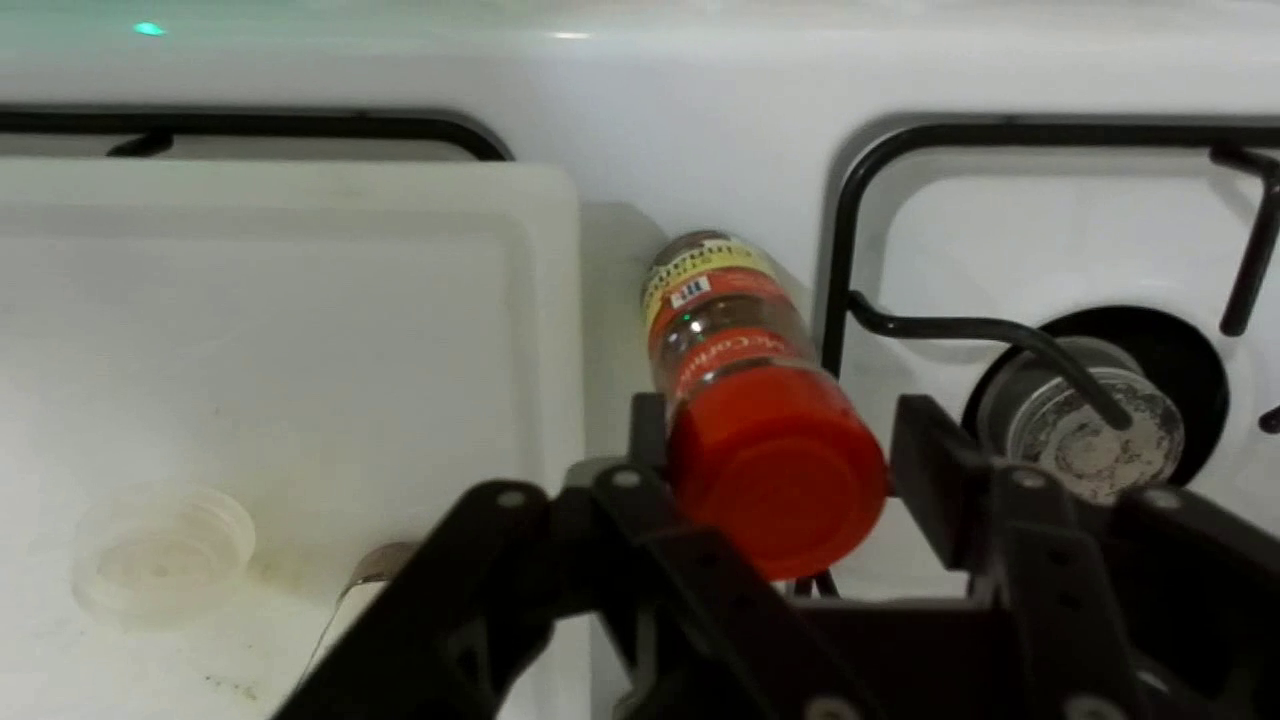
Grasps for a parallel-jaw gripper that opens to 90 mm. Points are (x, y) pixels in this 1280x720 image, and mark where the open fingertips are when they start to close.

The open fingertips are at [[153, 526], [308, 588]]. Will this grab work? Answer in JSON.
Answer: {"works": false, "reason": "finger_hits_object"}

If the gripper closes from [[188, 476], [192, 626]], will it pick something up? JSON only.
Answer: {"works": true}

